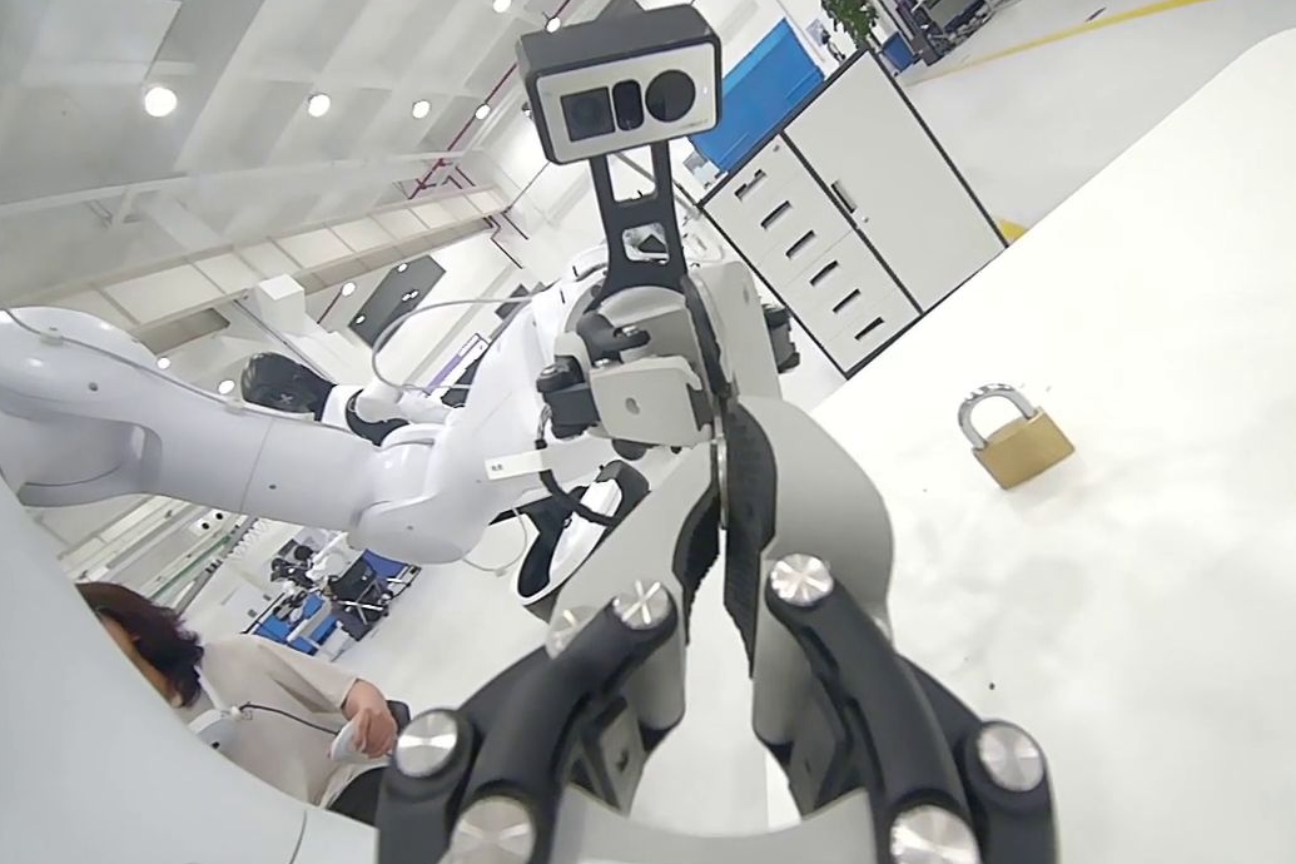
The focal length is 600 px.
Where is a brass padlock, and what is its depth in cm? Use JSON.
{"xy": [1029, 443], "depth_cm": 32.4}
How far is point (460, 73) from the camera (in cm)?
531.7
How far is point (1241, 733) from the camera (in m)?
0.181
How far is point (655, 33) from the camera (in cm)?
19.0
